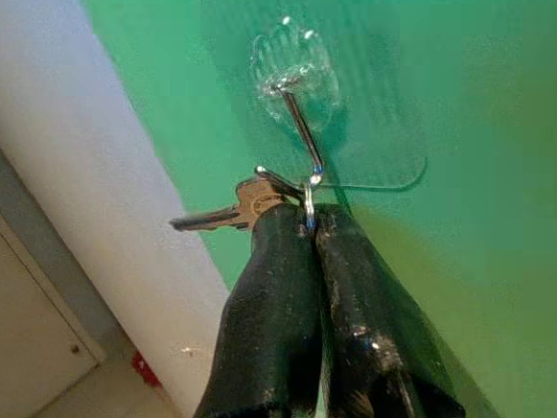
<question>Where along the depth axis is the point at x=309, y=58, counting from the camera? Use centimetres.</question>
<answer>8.8</answer>
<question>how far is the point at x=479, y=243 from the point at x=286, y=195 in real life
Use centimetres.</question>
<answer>4.9</answer>
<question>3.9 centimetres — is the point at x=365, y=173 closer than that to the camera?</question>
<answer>No.</answer>
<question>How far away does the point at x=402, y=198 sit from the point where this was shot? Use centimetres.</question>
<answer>9.0</answer>
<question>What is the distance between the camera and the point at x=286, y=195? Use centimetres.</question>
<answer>10.7</answer>
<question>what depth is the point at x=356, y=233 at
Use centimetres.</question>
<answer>8.7</answer>
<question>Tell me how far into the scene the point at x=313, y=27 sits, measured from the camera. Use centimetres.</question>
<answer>8.3</answer>
